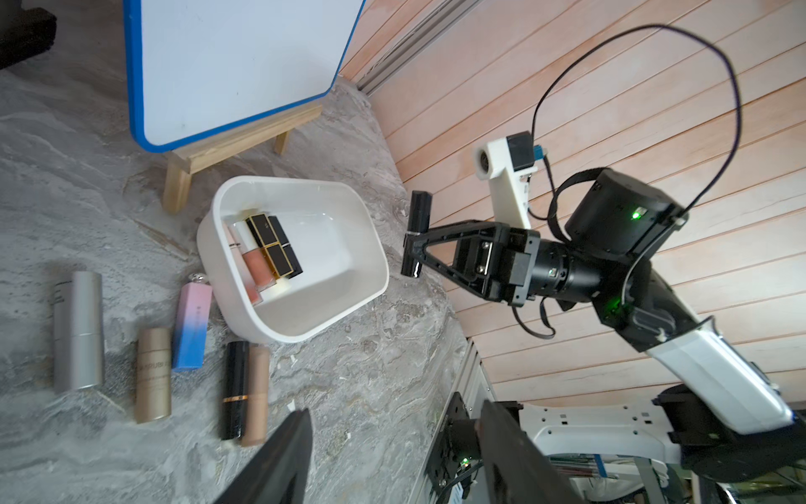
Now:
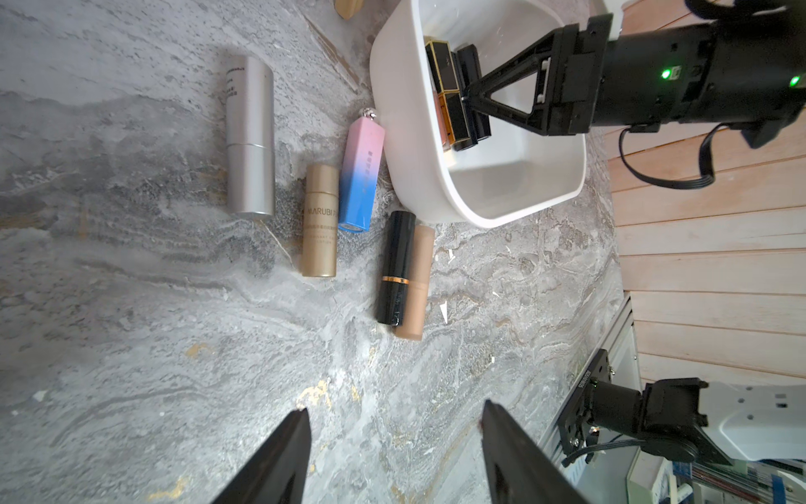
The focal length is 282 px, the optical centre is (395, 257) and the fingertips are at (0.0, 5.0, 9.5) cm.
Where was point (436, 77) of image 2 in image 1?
[257, 238]
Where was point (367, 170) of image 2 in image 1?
[196, 321]
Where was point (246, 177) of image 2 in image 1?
[72, 361]
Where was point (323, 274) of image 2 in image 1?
[158, 417]
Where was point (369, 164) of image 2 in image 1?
[198, 316]
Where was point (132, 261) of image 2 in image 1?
out of view
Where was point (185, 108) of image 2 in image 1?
[11, 318]
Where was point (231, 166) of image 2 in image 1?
[57, 355]
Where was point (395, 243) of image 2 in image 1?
[231, 369]
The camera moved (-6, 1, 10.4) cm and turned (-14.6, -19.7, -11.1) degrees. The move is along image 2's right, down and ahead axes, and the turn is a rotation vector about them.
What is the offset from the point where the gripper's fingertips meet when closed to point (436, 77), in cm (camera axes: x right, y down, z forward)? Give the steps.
Match in image 1: (257, 238)
Lens distortion: small, but non-square pixels can throw off triangulation
Estimated depth ≈ 22.3 cm
Right of the camera ≈ 3.2 cm
Down from the camera ≈ -13.4 cm
From the fingertips = (right, down, depth) − fingertips = (3.2, -13.4, 22.3) − (0.0, 5.0, 9.5) = (3.2, -18.4, 12.8) cm
Between the fingers? no
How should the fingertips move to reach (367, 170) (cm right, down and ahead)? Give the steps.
Match in image 1: (196, 321)
Lens distortion: small
Corrected for the turn = (196, 321) rotated by (14.6, 19.7, 11.1) degrees = (317, 219)
Parallax in x = 317 − 367 = -50 px
Pixels from centre = 317 − 395 = -78 px
Depth = (focal length × move right − pixels from centre × move ahead) ÷ parallax = (282 × (-6) − (-78) × 10.4) ÷ (-50) = (-1692 − (-811.2)) ÷ (-50) = -880.8 ÷ (-50) = 17.6 cm
Right of the camera ≈ -1.8 cm
Down from the camera ≈ -5.1 cm
From the fingertips = (right, down, depth) − fingertips = (-1.8, -5.1, 17.6) − (0.0, 5.0, 9.5) = (-1.8, -10.1, 8.1) cm
Between the fingers? no
